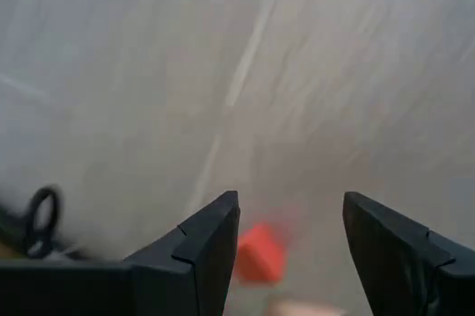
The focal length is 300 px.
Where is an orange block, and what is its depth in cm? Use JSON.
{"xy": [260, 260], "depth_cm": 18.8}
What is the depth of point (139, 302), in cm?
4.0
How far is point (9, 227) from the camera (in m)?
0.240
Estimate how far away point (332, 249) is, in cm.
20.2
